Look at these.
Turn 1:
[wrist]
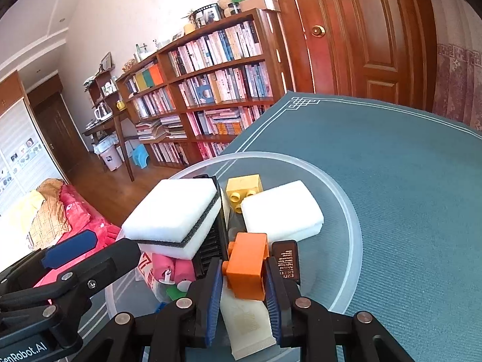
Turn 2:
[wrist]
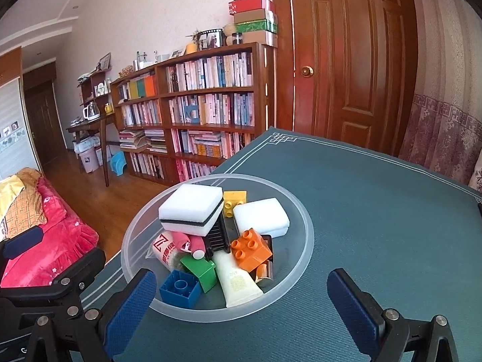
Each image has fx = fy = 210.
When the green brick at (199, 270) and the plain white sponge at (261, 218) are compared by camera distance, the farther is the plain white sponge.
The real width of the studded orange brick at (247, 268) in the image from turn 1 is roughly 0.9 inches.
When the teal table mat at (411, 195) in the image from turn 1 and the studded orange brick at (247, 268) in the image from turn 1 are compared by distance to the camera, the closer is the studded orange brick.
